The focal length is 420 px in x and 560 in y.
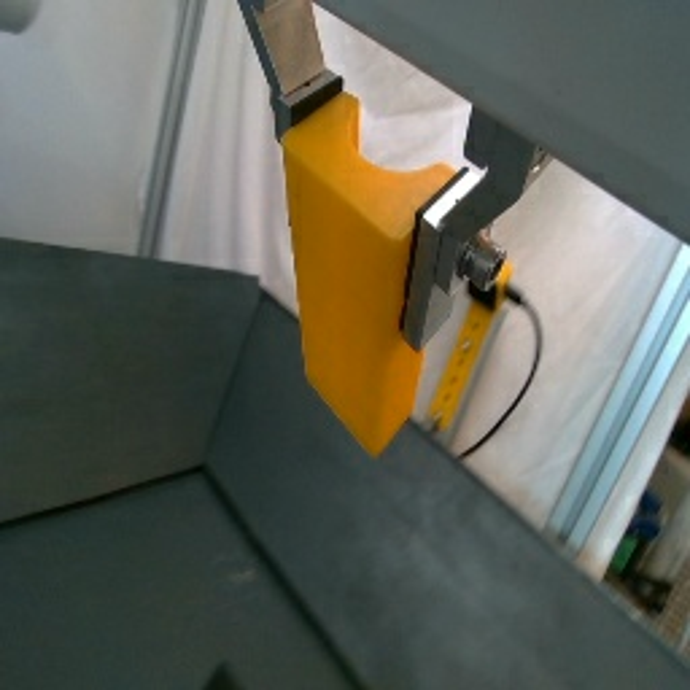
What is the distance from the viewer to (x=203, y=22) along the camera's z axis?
0.903 metres

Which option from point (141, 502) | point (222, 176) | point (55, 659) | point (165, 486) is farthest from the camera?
point (222, 176)

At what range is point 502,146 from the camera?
0.090 m

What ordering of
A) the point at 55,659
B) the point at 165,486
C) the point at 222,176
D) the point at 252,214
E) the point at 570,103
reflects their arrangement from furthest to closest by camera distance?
the point at 222,176, the point at 252,214, the point at 165,486, the point at 55,659, the point at 570,103

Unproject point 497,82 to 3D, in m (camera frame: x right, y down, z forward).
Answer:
(0.027, -0.034, 0.072)

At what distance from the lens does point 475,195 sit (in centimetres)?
9.8

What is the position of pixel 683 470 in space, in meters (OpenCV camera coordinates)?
(0.893, 0.236, 1.078)

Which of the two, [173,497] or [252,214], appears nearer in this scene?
[173,497]

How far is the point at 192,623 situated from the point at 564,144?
1.384 ft

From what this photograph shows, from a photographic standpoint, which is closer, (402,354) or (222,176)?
(402,354)

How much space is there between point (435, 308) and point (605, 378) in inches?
18.01

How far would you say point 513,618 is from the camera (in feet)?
1.326

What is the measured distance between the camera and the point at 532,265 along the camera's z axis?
0.536 metres

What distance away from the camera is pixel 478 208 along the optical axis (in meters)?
0.099

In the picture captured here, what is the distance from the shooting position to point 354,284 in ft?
0.423

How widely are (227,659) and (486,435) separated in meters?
0.373

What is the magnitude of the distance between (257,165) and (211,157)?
153 millimetres

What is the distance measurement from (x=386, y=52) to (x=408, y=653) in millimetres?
630

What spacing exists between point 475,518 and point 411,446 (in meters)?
0.095

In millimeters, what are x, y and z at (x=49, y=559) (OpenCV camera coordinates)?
(-259, 143, 378)

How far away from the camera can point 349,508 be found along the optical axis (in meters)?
0.482

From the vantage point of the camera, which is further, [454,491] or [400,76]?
[400,76]

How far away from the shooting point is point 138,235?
40.48 inches
